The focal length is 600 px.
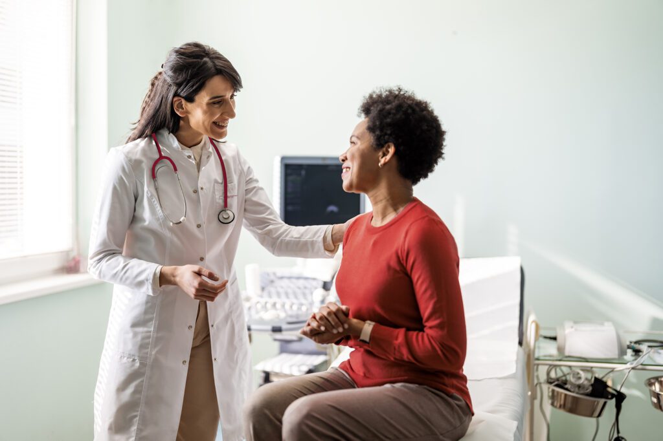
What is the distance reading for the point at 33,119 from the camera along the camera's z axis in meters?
2.51

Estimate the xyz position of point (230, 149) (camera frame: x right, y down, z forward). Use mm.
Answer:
(-296, -209, 1740)

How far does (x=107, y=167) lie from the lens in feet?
4.94

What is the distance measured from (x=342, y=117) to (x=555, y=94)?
0.99m

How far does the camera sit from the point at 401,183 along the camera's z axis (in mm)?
1406

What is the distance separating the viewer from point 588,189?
8.39ft

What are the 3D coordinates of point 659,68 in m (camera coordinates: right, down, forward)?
(1.35, -0.63, 2.46)

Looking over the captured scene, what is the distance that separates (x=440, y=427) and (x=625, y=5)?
6.77 feet

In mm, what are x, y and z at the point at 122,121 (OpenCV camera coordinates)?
(-986, -466, 2811)

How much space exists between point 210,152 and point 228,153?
3.7 inches

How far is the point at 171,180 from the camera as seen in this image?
1544 millimetres

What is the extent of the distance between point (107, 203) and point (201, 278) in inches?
13.2

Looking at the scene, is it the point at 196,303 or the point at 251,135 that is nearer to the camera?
the point at 196,303

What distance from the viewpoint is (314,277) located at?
2.55m

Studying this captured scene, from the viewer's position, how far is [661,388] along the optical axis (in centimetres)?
211

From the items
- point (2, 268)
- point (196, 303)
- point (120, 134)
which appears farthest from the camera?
point (120, 134)

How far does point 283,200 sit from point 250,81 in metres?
0.77

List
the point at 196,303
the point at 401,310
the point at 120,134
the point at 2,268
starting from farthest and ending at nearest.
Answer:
the point at 120,134 > the point at 2,268 > the point at 196,303 > the point at 401,310

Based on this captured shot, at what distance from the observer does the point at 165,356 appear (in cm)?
149

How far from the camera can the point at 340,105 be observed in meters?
2.94

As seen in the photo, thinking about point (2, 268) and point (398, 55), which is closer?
point (2, 268)

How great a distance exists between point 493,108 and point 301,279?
115cm
